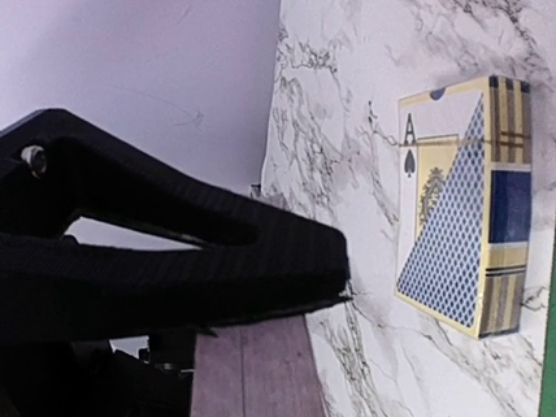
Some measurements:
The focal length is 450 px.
what is distance of the spot at pixel column 238, row 216 to the camera
Measure in mm.
About 92 mm.
Which one is farther, camera-wise: the spade at column 409, row 164 or the spot at pixel column 516, row 353?
The spade at column 409, row 164.
i need the depth for the spot at pixel column 334, row 315
Measure in mm.
About 329 mm.
